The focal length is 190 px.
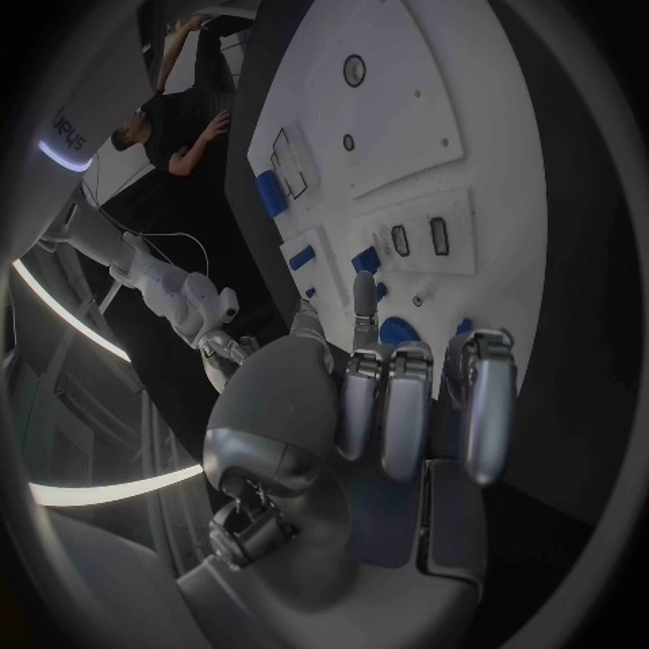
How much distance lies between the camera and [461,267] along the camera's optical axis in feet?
0.380

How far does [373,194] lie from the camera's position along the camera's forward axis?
0.154 m

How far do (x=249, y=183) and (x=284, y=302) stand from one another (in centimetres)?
32.7

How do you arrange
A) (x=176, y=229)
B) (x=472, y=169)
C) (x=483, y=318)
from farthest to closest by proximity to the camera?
(x=176, y=229) > (x=483, y=318) > (x=472, y=169)

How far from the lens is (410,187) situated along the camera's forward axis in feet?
0.406

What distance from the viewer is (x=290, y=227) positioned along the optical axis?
317 mm

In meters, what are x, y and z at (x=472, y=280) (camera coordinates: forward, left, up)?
(0.119, -0.116, 0.029)

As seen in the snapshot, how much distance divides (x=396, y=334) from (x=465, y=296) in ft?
0.317

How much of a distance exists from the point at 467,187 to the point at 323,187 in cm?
15.9

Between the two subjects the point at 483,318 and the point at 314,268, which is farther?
the point at 314,268

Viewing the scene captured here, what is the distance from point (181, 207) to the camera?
0.704 metres

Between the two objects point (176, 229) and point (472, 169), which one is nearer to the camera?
point (472, 169)

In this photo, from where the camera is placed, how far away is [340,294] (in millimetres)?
281

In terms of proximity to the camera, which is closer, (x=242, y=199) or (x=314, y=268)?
(x=314, y=268)

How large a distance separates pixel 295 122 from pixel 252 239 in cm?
46.3

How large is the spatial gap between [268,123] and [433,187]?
24.8 cm

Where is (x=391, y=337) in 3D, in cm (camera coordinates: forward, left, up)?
(22.6, -8.1, -1.1)

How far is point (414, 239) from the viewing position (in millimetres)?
139

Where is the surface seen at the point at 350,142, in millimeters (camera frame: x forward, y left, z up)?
(131, -20, 129)

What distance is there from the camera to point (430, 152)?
0.295 ft

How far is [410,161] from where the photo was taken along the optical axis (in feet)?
0.344

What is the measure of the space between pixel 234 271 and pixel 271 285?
0.281m

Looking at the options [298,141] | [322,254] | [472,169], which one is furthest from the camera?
[322,254]
